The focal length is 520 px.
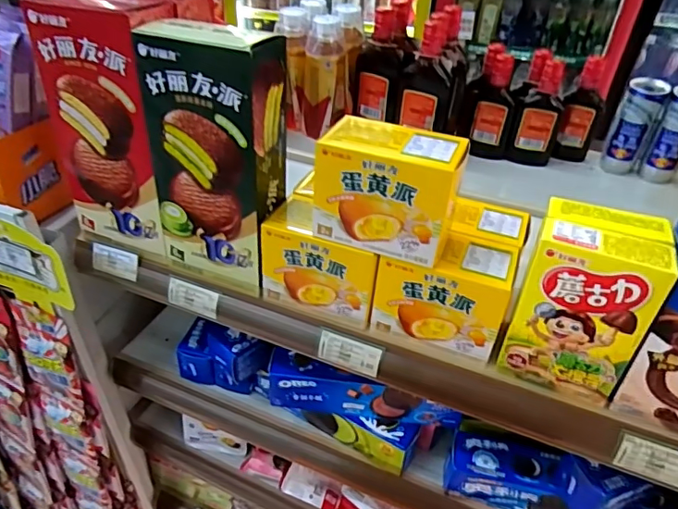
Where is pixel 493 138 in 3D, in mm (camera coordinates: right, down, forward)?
(241, -182, 841)

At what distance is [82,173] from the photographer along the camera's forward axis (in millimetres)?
509

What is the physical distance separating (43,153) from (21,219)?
11.7 cm

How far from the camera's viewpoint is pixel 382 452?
564 mm

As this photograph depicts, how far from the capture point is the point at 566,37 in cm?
195.1

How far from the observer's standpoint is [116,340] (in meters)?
0.712

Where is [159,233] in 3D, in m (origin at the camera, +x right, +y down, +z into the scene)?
(-0.181, -0.021, 0.514)

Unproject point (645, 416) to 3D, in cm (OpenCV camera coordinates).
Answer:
(23.8, 12.7, 41.6)

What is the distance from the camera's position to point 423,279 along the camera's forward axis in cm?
43.0

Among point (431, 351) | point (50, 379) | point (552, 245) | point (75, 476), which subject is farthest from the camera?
point (75, 476)

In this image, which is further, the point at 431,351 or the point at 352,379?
the point at 352,379

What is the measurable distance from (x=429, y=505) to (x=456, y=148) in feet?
2.639

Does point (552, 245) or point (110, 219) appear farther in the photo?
point (110, 219)

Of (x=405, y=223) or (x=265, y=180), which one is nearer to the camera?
(x=405, y=223)

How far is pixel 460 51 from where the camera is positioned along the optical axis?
820 mm

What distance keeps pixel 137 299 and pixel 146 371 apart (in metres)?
0.107

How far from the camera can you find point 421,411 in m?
0.562

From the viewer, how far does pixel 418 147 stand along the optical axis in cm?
39.7

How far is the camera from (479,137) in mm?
848

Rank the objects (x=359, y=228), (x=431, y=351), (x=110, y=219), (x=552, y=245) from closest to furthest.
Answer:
(x=552, y=245)
(x=359, y=228)
(x=431, y=351)
(x=110, y=219)

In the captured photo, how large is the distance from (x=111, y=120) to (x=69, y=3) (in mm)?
98

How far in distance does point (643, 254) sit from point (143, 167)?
16.29 inches

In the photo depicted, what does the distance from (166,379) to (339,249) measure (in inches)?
16.48
